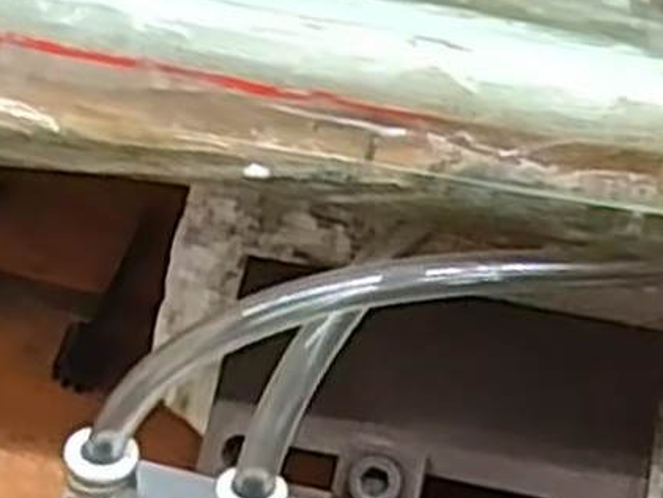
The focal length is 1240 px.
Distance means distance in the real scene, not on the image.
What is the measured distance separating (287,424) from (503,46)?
0.083 m

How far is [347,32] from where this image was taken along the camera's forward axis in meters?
0.234

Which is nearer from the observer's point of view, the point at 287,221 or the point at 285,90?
the point at 285,90

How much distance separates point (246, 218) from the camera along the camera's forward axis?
335 millimetres

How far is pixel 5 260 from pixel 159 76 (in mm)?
179

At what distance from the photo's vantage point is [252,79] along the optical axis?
24.0cm

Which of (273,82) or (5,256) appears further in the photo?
(5,256)

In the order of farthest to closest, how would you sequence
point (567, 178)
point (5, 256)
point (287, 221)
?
1. point (5, 256)
2. point (287, 221)
3. point (567, 178)

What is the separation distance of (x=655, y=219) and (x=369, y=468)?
0.292ft

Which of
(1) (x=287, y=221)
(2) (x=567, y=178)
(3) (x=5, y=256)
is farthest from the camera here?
(3) (x=5, y=256)

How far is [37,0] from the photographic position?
9.72 inches

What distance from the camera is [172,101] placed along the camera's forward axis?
0.244m

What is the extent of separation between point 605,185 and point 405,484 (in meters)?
0.091

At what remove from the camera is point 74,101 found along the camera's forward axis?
24.8 centimetres

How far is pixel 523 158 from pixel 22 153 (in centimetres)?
10.0

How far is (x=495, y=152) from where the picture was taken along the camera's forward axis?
0.762 feet

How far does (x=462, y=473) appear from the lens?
30.1 centimetres

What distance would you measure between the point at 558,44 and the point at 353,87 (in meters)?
0.039

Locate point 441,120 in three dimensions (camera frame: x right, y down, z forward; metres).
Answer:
(0.021, -0.024, 0.233)

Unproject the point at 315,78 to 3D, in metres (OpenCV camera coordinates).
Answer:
(-0.003, -0.033, 0.237)

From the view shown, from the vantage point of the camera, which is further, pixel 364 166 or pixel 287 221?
pixel 287 221

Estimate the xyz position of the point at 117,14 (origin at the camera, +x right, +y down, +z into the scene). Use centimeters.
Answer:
(-4.2, -4.6, 24.2)

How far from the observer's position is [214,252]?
0.334 metres
